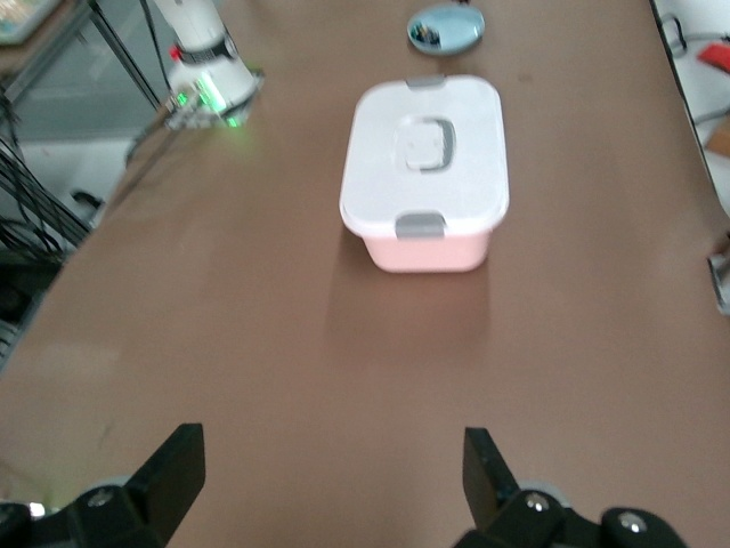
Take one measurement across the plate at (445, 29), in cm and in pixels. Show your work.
Physical size ≈ 18.5 cm
Edges: (407, 29), (483, 29)
Apparent size = 483 - 407 = 76 px
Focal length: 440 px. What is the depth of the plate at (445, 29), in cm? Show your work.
Depth = focal length * physical size / apparent size = 440 * 18.5 / 76 = 107.1 cm
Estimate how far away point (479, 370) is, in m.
0.635
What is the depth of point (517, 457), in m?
0.566
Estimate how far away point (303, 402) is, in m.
0.657
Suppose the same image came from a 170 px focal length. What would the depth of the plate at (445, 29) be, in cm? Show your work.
Depth = focal length * physical size / apparent size = 170 * 18.5 / 76 = 41.4 cm
